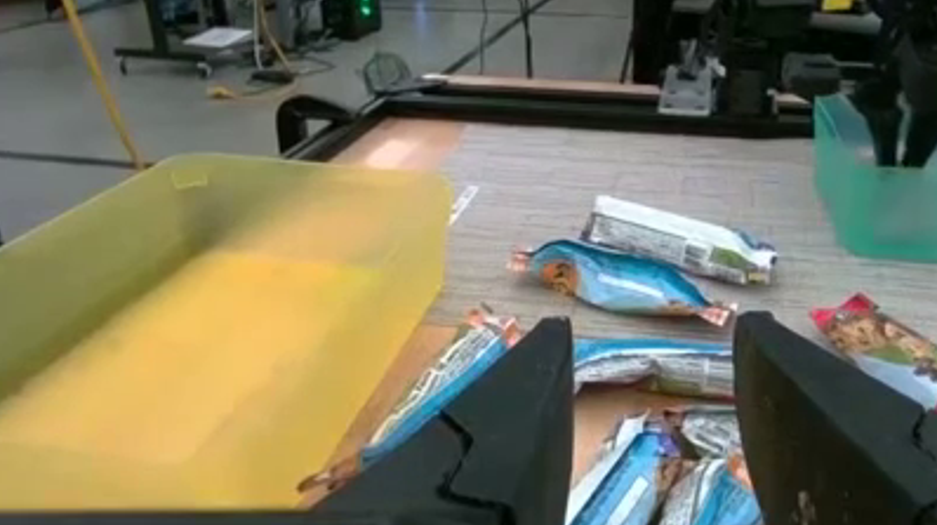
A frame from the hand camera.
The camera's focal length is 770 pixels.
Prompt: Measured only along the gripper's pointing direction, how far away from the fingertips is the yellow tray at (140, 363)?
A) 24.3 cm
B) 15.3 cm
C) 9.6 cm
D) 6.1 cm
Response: A) 24.3 cm

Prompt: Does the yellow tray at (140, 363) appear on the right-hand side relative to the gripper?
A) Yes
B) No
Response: B) No

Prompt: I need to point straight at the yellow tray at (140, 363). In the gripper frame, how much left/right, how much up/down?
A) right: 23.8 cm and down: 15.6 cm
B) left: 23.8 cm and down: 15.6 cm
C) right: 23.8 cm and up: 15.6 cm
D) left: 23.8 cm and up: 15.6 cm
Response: B) left: 23.8 cm and down: 15.6 cm

